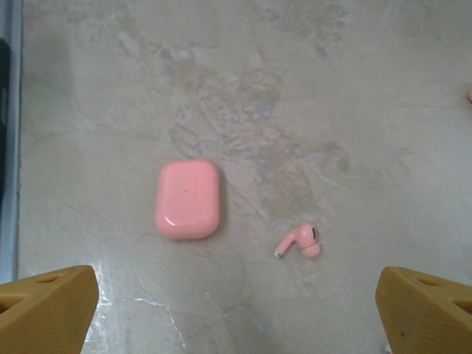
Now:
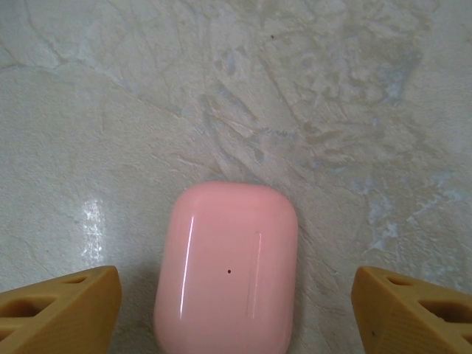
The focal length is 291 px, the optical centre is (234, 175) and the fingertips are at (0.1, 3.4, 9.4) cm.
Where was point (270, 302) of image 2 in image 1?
[205, 202]
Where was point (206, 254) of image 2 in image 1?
[174, 186]
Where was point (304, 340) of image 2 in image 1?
[230, 228]
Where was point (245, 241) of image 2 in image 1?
[191, 179]
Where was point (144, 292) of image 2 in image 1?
[149, 218]
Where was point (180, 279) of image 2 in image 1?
[163, 198]
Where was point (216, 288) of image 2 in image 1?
[180, 198]
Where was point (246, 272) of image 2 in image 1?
[193, 190]
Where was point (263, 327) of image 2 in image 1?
[203, 214]
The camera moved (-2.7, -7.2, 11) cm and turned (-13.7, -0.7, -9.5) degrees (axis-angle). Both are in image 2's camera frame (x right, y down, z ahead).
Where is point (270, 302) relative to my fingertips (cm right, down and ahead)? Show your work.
Same point in image 1: (205, 202)
Lens distortion: small
Without the rotation = (205, 202) rotated by (13.7, 0.7, 9.5) degrees = (210, 127)
Shift in y = 127 - 302 = -175 px
Pixels from centre = 127 - 175 = -48 px
Depth = (focal length * move down - pixels from centre * move ahead) / shift = (291 * (-7.2) - (-48) * 11) / (-175) = (-2095.2 - (-528)) / (-175) = -1567.2 / (-175) = 9.0 cm
Right of the camera = (x - centre x) * depth / focal length = (270 - 234) * 9.0 / 291 = 1.1 cm
Down from the camera = (y - centre y) * depth / focal length = (302 - 175) * 9.0 / 291 = 3.9 cm
Offset = (right, down, depth) - fingertips = (1.1, 3.9, 9.0) - (0.1, 3.4, 9.4) = (1.0, 0.5, -0.4) cm
Between the fingers? yes
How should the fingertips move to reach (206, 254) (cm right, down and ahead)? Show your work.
Same point in image 1: (174, 186)
Lens distortion: small
Without the rotation = (174, 186) rotated by (13.7, 0.7, 9.5) degrees = (181, 106)
Shift in y = 106 - 254 = -148 px
Pixels from centre = 106 - 175 = -69 px
Depth = (focal length * move down - pixels from centre * move ahead) / shift = (291 * (-7.2) - (-69) * 11) / (-148) = (-2095.2 - (-759)) / (-148) = -1336.2 / (-148) = 9.0 cm
Right of the camera = (x - centre x) * depth / focal length = (206 - 234) * 9.0 / 291 = -0.9 cm
Down from the camera = (y - centre y) * depth / focal length = (254 - 175) * 9.0 / 291 = 2.4 cm
Offset = (right, down, depth) - fingertips = (-0.9, 2.4, 9.0) - (0.1, 3.4, 9.4) = (-1.0, -1.0, -0.4) cm
Between the fingers? yes
